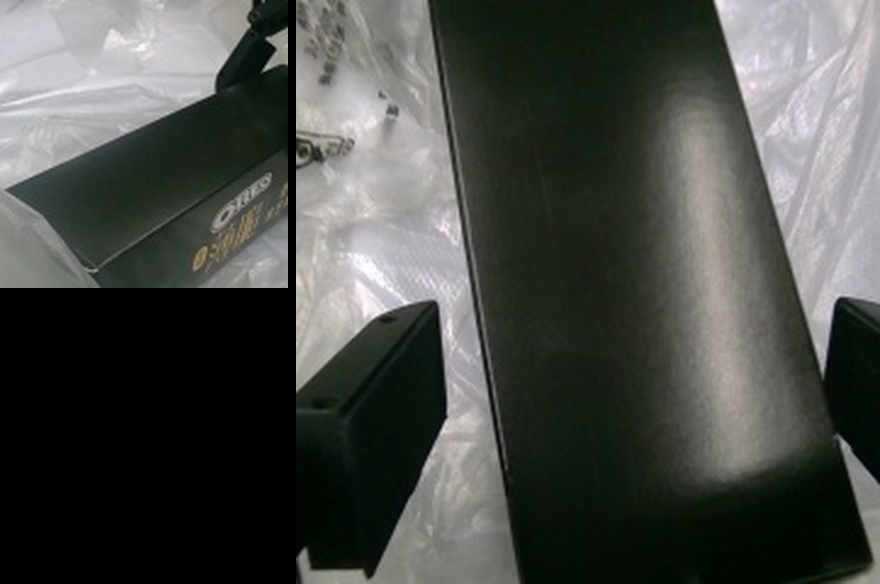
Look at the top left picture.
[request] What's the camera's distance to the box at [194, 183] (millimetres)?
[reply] 182
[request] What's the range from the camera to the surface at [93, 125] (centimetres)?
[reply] 30.0
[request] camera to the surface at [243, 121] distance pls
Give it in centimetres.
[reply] 22.5
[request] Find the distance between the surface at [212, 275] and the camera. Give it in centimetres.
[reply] 21.4
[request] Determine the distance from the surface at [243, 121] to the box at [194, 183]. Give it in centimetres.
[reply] 5.6
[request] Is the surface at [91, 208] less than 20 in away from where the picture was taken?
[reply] yes
